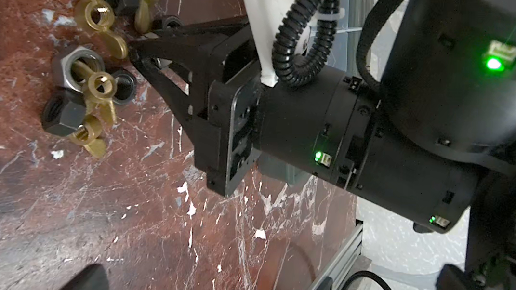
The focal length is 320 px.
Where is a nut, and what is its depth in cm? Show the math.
Pixel: (63, 110)
Opposite edges: (44, 106), (84, 120)
Span in the image = √((84 − 44)² + (120 − 106)²) = 42 px
Real span ≈ 2.4 cm
Depth = focal length × real span ÷ span in the image = 320 × 2.4 ÷ 42 = 18.3 cm
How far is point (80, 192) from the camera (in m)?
0.199
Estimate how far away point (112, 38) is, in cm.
19.0
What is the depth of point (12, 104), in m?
0.165
